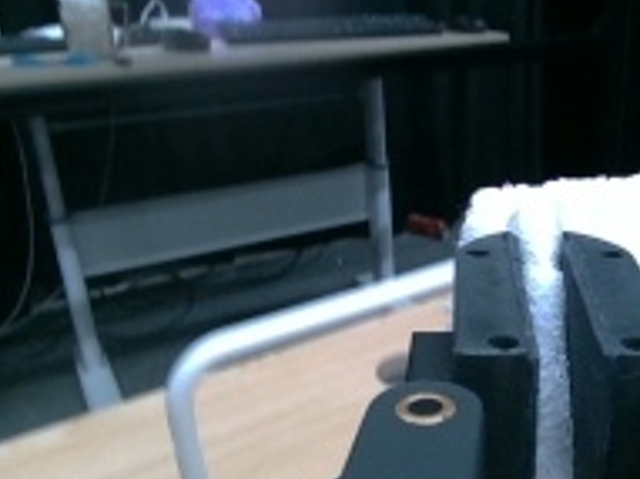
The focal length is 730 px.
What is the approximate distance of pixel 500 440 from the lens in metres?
0.075

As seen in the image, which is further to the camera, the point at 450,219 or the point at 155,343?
the point at 450,219

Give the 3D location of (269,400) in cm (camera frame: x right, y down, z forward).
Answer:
(-3.2, 11.1, 51.6)

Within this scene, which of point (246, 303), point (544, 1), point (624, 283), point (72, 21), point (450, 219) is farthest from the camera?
point (450, 219)

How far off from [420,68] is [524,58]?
222 mm

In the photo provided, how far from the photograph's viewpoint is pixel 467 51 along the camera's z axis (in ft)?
4.289

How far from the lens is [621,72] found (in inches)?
54.45

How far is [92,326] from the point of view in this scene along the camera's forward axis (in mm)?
1691

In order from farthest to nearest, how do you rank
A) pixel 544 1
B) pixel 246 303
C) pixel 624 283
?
pixel 246 303 → pixel 544 1 → pixel 624 283

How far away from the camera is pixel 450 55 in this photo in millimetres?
1298

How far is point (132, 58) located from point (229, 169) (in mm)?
799

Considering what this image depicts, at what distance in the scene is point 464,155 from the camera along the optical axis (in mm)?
2430

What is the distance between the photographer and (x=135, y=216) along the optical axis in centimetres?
172.8

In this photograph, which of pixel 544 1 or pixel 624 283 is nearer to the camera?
pixel 624 283

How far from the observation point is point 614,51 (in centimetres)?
138.9

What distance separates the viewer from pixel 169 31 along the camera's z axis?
1381 millimetres

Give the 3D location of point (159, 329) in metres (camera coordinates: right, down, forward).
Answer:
(-0.389, 0.228, 1.922)

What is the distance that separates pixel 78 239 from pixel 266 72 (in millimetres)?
717

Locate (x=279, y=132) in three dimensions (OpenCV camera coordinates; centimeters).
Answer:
(-10.1, -29.6, 207.0)

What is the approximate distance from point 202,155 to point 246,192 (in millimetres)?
258

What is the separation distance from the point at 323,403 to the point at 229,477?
0.281 ft

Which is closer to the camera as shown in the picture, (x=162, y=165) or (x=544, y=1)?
(x=544, y=1)

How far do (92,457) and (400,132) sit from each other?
1.923 metres
